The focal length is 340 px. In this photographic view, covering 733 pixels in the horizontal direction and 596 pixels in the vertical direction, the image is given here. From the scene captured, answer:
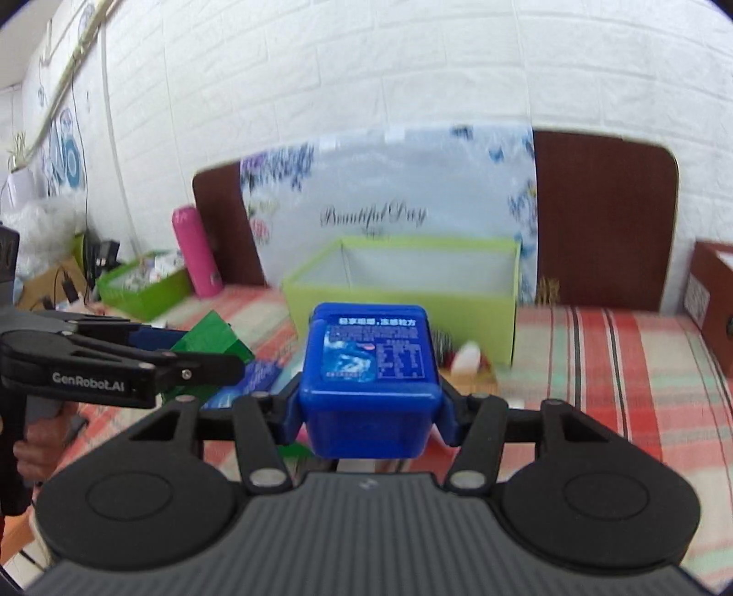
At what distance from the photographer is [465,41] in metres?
0.342

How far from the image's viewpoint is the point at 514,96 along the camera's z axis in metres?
0.355

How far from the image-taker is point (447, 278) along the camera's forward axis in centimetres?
48.0

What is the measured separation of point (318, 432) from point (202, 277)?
24.47 inches

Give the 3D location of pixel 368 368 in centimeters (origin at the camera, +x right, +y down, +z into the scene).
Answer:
(0.0, 2.5, 11.5)

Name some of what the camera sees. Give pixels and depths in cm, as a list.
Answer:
- pink bottle (197, 252): 62.0 cm
- green carton (209, 339): 18.9 cm
- blue plastic box (369, 381): 11.1 cm
- brown headboard (604, 215): 35.3 cm

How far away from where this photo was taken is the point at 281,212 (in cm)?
55.2

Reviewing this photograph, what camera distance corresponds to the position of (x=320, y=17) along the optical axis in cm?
38.9

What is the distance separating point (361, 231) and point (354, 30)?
0.317 m

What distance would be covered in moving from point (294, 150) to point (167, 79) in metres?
0.412

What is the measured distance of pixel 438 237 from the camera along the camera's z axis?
1.530 feet

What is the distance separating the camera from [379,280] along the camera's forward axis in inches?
20.90

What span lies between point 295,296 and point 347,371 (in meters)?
0.310

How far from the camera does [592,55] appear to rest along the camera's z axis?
27.8 centimetres

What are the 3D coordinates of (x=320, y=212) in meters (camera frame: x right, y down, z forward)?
(-0.073, -0.132, 0.524)

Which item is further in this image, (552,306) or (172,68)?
(172,68)

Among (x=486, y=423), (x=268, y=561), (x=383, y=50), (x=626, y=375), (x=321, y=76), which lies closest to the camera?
(x=268, y=561)

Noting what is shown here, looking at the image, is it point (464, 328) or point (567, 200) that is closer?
point (464, 328)
